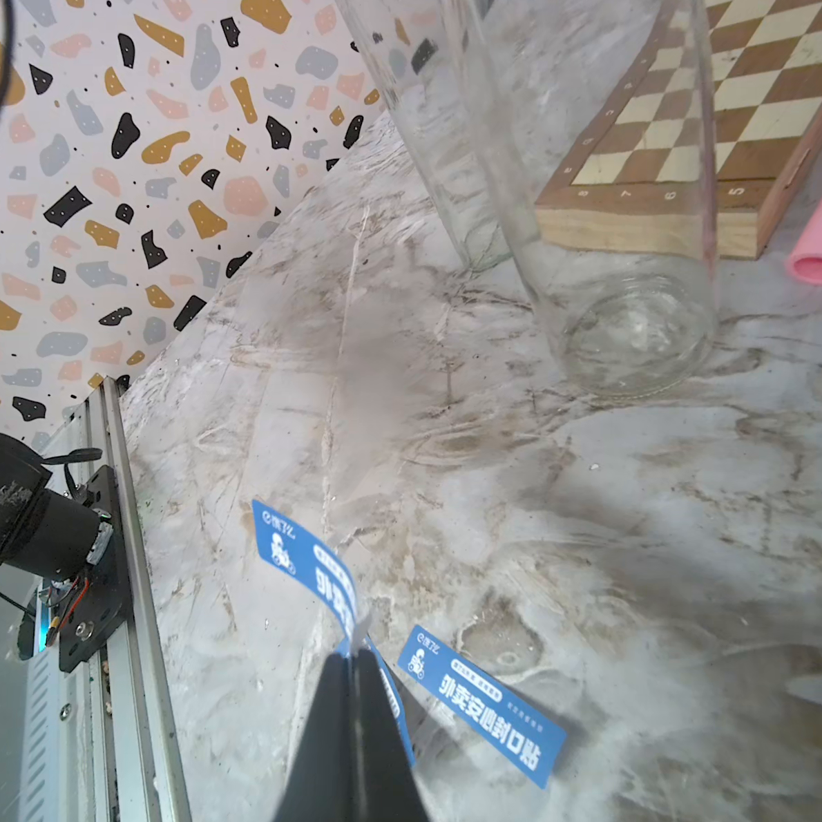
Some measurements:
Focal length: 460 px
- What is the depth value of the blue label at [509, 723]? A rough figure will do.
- Approximately 18 centimeters.
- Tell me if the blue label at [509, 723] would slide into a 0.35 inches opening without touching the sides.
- Nope.
